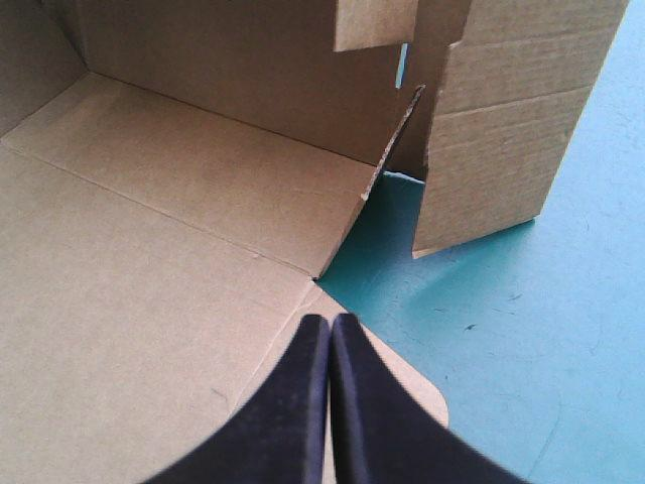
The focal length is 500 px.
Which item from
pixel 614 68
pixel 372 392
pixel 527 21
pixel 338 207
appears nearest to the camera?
pixel 372 392

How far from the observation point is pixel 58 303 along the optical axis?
29.2cm

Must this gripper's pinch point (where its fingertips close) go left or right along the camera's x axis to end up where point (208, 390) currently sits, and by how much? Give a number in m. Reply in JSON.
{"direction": "left", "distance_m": 0.060}

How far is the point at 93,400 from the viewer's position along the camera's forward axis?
258mm

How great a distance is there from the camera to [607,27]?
0.727ft

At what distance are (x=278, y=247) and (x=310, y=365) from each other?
221 mm

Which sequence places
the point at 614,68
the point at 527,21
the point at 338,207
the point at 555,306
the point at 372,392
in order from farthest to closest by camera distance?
the point at 614,68
the point at 338,207
the point at 555,306
the point at 527,21
the point at 372,392

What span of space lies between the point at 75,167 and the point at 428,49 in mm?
256

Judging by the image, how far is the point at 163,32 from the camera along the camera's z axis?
35.5cm

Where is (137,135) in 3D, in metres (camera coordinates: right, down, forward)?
(-0.138, -0.063, 0.377)

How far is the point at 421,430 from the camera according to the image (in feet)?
0.238

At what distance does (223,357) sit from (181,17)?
0.225 m

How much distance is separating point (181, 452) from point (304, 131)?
21.8 cm

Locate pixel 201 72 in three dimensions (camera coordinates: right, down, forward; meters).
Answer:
(-0.088, -0.107, 0.366)

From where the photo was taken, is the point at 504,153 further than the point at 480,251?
No

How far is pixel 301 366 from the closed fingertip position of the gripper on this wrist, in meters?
0.031

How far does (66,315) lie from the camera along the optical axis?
288mm

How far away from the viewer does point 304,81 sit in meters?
0.326

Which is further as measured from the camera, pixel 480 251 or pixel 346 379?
pixel 480 251

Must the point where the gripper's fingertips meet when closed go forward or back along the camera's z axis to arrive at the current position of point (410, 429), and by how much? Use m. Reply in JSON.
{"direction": "back", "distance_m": 0.050}

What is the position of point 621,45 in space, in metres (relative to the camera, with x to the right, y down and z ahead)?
(0.253, -0.146, 0.424)

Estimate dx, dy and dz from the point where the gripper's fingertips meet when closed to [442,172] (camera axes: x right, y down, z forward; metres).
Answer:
(0.058, -0.054, 0.119)

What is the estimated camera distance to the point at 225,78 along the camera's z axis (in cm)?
35.8

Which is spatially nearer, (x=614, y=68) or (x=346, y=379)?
(x=346, y=379)

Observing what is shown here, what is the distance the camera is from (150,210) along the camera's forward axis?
33.3 centimetres

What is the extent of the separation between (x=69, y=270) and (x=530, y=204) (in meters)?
0.283

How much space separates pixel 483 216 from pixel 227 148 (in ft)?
0.613
